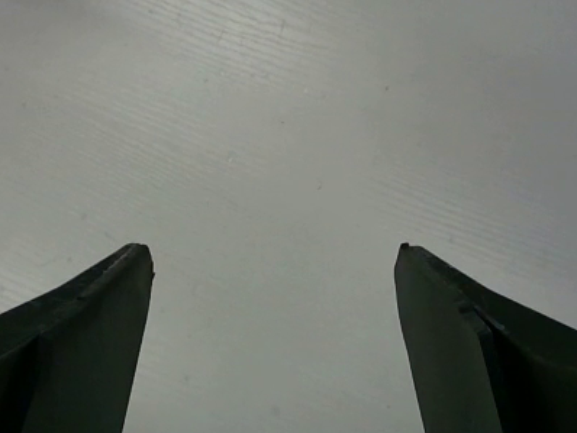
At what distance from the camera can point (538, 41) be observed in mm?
320

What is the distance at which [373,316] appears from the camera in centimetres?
32.7

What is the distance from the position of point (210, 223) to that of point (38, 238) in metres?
0.103

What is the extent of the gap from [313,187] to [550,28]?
162 mm

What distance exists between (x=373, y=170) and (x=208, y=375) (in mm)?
150

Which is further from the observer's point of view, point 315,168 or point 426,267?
point 315,168

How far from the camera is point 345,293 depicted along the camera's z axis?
1.075 ft

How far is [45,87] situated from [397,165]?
21.1 centimetres

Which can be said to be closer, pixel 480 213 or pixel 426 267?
pixel 426 267

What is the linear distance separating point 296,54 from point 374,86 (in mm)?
48

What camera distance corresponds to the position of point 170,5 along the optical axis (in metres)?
0.325

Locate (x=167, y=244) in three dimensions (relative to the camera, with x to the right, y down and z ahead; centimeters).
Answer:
(-7.0, 1.6, 33.0)

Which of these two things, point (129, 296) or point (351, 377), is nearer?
point (129, 296)

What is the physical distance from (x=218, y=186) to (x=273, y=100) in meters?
0.058

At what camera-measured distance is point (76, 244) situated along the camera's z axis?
13.04 inches

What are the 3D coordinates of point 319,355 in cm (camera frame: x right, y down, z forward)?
(1.7, 7.8, 32.9)

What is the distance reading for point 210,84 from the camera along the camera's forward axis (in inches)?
12.84

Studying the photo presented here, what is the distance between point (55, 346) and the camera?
0.291ft

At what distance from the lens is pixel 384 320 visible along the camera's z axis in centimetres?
32.7

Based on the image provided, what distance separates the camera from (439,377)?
113 mm

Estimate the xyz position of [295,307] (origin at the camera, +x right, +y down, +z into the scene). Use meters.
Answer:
(0.003, 0.051, 0.329)
